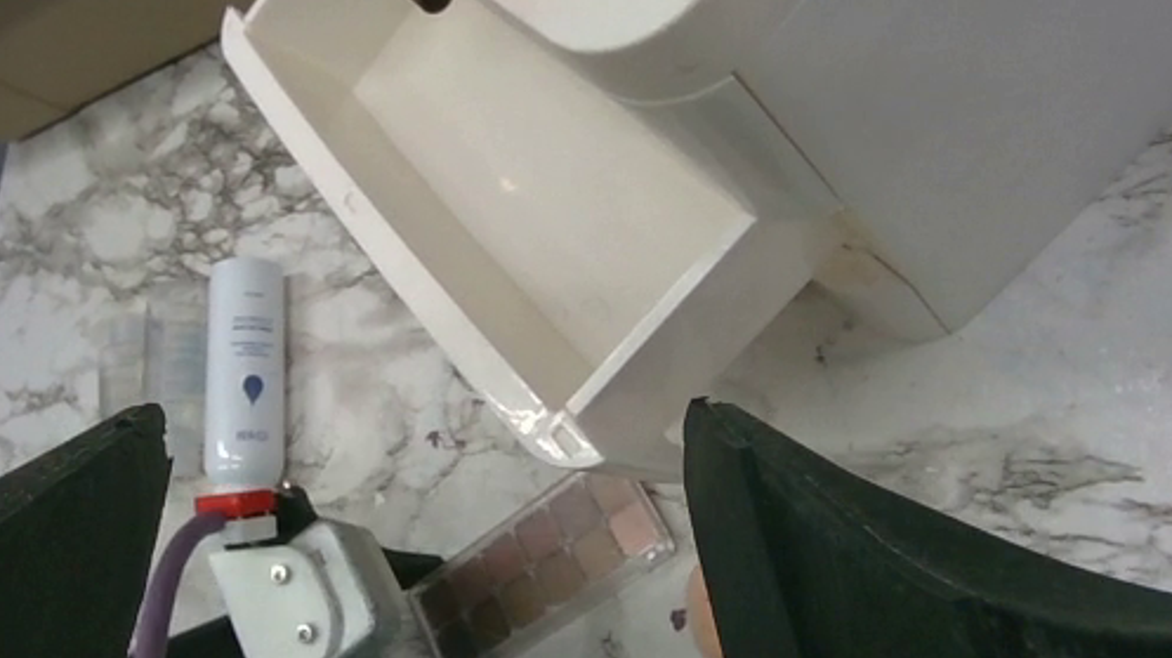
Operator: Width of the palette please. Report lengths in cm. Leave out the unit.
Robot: 5.2
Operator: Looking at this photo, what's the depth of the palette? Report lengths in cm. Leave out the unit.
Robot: 41.5
